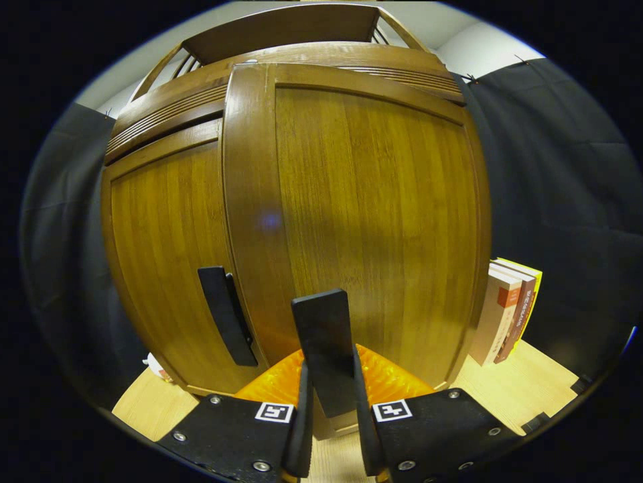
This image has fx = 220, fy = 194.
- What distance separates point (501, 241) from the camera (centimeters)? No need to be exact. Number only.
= 77
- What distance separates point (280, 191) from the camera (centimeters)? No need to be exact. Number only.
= 14
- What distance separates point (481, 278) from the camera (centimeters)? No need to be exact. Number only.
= 23
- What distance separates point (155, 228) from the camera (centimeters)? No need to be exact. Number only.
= 22
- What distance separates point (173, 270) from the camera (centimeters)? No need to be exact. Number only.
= 23
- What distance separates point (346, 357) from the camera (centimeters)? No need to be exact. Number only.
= 11
